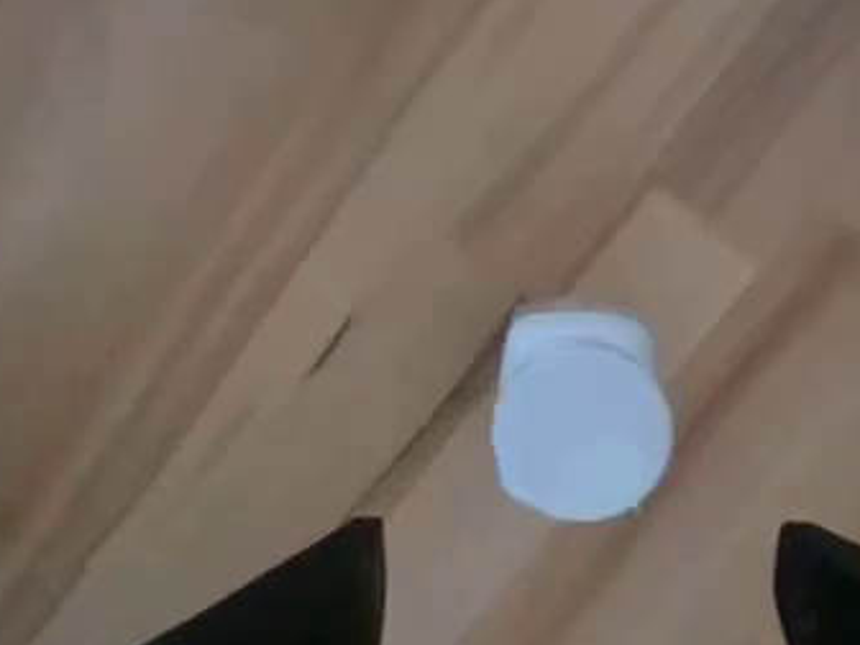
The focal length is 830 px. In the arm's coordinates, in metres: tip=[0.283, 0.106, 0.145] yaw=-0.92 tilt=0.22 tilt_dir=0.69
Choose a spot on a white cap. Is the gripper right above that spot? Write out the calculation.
White cap: pixel (579, 418)
Where the gripper would land: (570, 465)
Gap right in the image: about 0.001 m
Gap up in the image: about 0.010 m
Image right, in the arm's axes = (cos(yaw), sin(yaw)) = (cos(-0.92), sin(-0.92)) = (0.606, -0.796)
Image up, in the arm's axes = (-sin(yaw), cos(yaw)) = (0.796, 0.606)
Move = gap right * image right + gap up * image up = 0.001 * (0.606, -0.796) + 0.010 * (0.796, 0.606) = (0.009, 0.005) m
Target = tip + move = (0.283, 0.106) + (0.009, 0.005) = (0.292, 0.111) m
Distance to move = sqrt(0.009^2 + 0.005^2) = 0.010 m
Lined up (within 0.02 m)? 0.010 < 0.02, so yes
